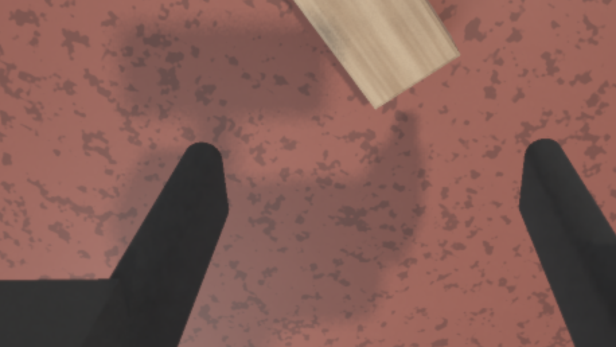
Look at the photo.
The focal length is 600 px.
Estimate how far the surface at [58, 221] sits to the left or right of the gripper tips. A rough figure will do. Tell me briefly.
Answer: Approximately 16 cm to the left.
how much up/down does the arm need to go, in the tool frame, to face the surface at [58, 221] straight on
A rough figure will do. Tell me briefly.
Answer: About 10 cm down.
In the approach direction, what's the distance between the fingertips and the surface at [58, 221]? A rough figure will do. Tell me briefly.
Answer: About 13 cm along the axis.
